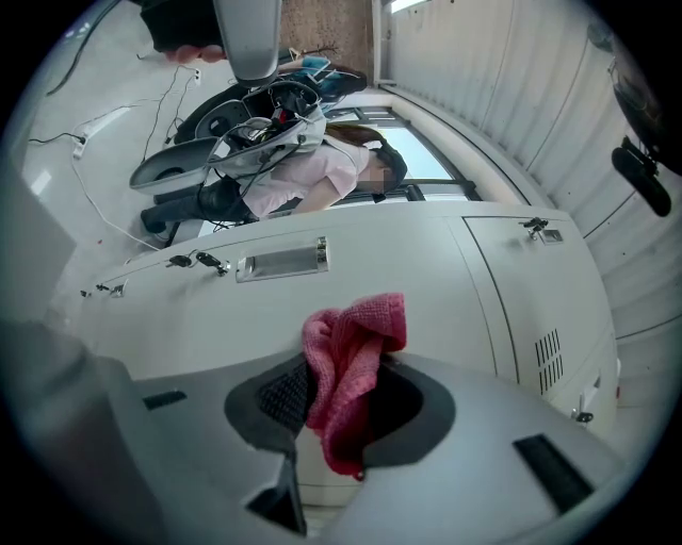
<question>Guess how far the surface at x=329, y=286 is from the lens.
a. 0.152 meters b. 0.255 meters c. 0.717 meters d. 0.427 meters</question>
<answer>a.</answer>
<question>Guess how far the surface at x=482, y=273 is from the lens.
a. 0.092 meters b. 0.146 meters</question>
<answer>b.</answer>
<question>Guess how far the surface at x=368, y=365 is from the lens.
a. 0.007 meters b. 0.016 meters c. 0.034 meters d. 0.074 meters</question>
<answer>d.</answer>
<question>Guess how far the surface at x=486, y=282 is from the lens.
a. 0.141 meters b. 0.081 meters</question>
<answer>a.</answer>
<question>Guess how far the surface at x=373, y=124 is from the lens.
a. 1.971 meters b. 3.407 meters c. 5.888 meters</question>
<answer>a.</answer>
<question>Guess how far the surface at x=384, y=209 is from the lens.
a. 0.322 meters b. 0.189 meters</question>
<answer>b.</answer>
